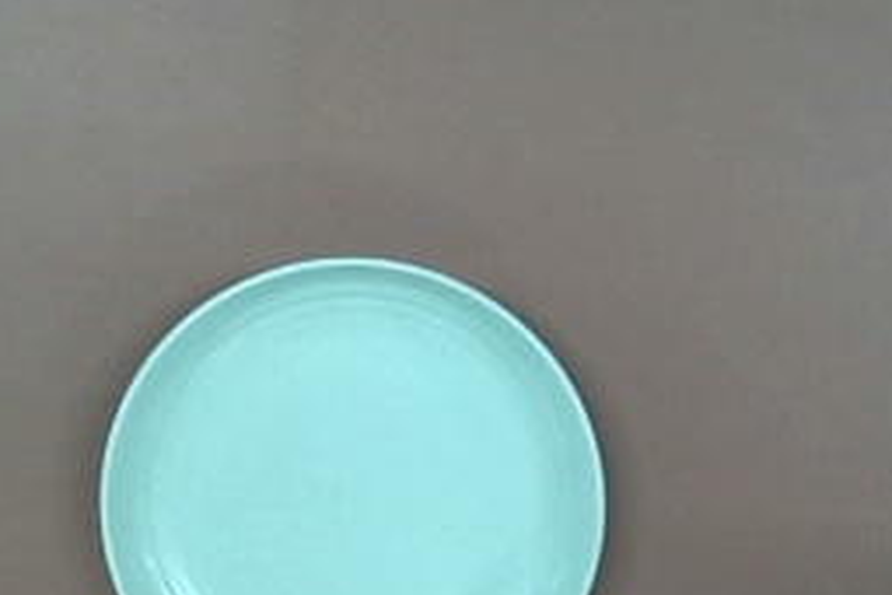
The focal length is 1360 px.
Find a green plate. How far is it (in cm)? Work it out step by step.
Location: (355, 505)
Edge pixels: (99, 504), (606, 504)
Apparent span = 606 - 99 = 507 px
True span ≈ 20.1 cm
Distance = focal length × true span / apparent span = 1360 × 20.1 / 507 = 53.9 cm
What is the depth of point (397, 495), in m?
0.553
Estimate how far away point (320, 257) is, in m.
0.540
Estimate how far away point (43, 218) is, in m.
0.538
